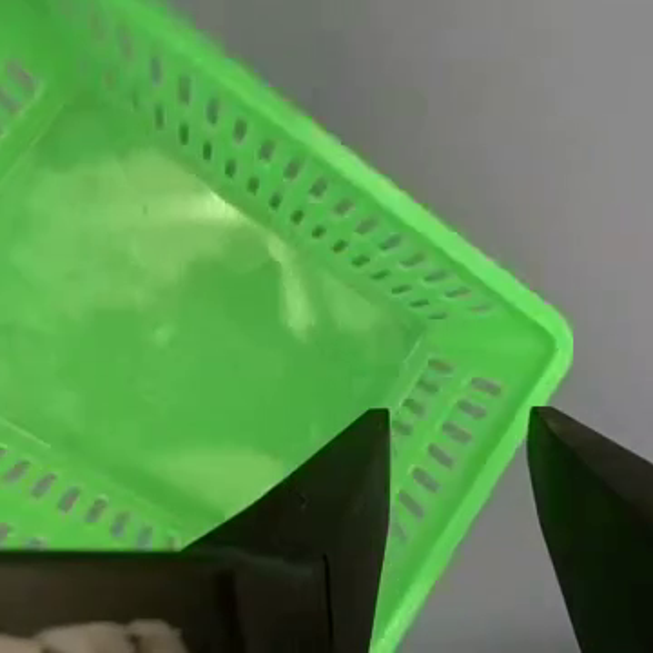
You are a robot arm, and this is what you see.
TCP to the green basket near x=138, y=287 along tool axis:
5.8 centimeters
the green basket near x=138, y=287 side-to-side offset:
8.3 centimeters left
